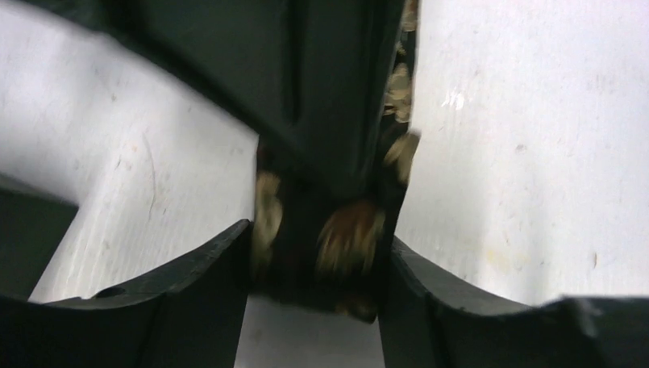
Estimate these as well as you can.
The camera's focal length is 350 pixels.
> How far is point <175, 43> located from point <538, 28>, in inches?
approximately 7.1 inches
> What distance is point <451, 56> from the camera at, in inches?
approximately 6.8 inches
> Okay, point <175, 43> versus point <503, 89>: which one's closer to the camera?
point <175, 43>
